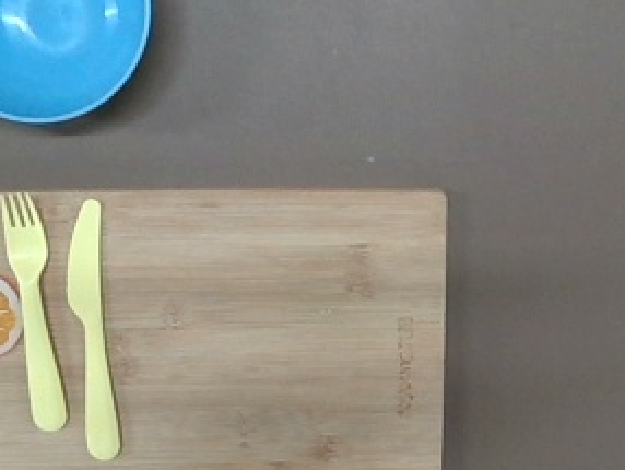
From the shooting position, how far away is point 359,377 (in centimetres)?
56.5

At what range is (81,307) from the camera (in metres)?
0.560

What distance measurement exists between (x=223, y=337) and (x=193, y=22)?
0.671 ft

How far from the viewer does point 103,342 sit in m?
0.564

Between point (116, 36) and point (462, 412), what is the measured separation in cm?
33.7

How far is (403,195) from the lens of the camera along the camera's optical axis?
0.547m

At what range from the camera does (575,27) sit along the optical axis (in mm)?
544

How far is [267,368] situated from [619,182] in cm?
26.7

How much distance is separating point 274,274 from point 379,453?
14.2cm

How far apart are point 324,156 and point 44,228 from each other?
0.185 metres

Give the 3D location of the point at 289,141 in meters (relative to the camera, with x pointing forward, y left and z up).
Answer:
(0.558, 0.014, 0.061)

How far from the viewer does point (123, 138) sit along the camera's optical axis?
1.835 feet

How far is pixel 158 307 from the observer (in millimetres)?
561

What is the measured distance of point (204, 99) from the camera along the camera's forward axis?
1.821ft

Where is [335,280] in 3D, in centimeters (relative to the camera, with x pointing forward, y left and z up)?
(55.6, -1.6, -3.0)

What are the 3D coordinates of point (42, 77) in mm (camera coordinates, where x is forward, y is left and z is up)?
(538, 167, 98)

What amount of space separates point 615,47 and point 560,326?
0.191 m

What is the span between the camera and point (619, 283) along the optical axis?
56.7 centimetres
